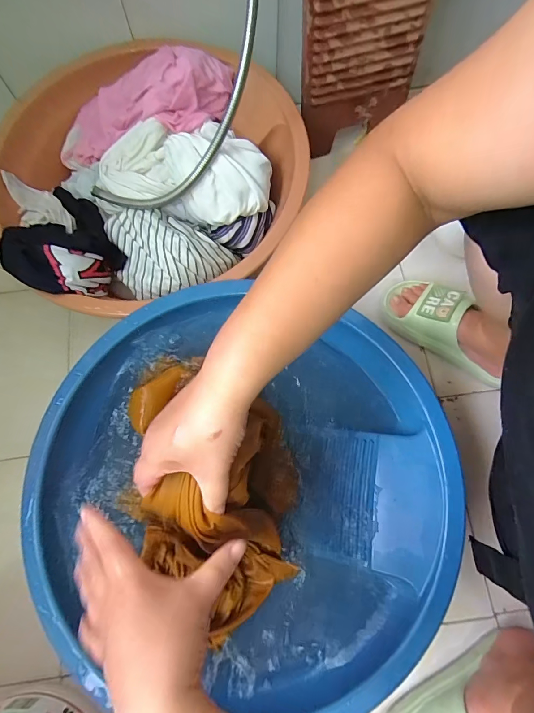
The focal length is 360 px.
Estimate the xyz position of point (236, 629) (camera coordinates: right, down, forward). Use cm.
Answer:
(-3.3, 29.6, 39.0)

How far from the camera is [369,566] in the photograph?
16.17 inches

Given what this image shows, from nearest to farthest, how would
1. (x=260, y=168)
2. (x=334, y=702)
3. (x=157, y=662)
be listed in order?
(x=157, y=662)
(x=334, y=702)
(x=260, y=168)

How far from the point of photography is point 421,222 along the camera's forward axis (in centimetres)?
25.5

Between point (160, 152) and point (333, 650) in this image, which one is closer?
point (333, 650)

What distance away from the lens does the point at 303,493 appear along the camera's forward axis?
43.6cm

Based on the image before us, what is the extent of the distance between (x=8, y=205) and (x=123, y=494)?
1.613ft

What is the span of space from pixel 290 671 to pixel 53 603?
264mm

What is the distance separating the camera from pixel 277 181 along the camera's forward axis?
581 mm

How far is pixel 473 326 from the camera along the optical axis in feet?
1.71

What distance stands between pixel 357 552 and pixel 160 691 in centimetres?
27.3

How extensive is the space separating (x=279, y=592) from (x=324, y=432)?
0.19 m

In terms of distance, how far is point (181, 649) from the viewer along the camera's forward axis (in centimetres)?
21.8

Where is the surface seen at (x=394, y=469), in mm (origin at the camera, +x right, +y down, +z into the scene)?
(154, 137, 435)

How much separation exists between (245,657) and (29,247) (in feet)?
1.81

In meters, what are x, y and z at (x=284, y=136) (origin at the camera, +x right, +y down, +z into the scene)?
(0.028, -0.346, 0.564)

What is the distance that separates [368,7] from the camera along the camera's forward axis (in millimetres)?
522

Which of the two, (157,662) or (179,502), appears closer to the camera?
(157,662)

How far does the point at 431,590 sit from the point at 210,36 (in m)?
0.87

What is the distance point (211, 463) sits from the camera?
258 mm

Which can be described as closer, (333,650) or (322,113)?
(333,650)

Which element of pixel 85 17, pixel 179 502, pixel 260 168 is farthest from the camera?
pixel 85 17

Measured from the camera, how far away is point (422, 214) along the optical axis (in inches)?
9.87
